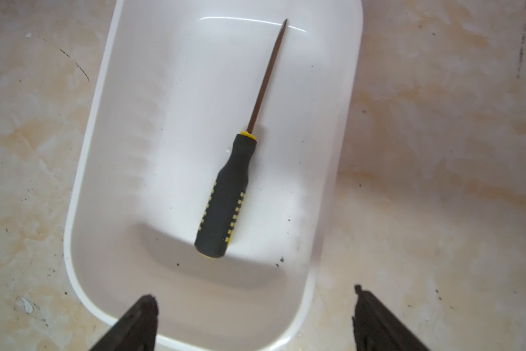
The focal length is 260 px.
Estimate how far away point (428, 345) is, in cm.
18.7
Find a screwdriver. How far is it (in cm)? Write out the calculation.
Location: (216, 230)
Opposite edges: (207, 256), (285, 19)
Size in pixels = sqrt((285 - 207)**2 + (256 - 19)**2) = 250 px
Actual size ~ 18.6 cm
Distance from the camera = focal length * actual size / size in pixels = 260 * 18.6 / 250 = 19.3 cm
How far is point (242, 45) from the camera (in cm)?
22.5
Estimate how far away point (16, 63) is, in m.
0.270
